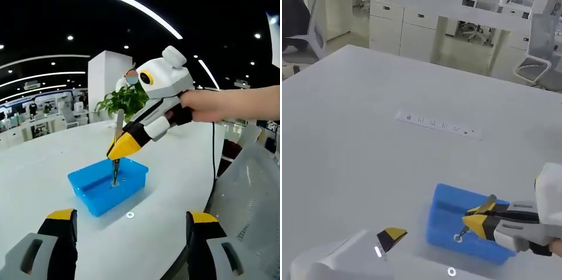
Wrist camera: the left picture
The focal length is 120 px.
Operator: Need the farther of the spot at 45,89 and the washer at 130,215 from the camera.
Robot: spot at 45,89
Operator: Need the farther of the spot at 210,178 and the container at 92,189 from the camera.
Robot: spot at 210,178
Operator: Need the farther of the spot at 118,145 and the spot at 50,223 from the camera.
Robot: spot at 118,145
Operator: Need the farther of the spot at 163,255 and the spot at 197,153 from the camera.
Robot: spot at 197,153
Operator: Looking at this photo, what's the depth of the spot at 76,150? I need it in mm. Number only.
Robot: 526
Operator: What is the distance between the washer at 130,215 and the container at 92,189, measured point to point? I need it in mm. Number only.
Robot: 124
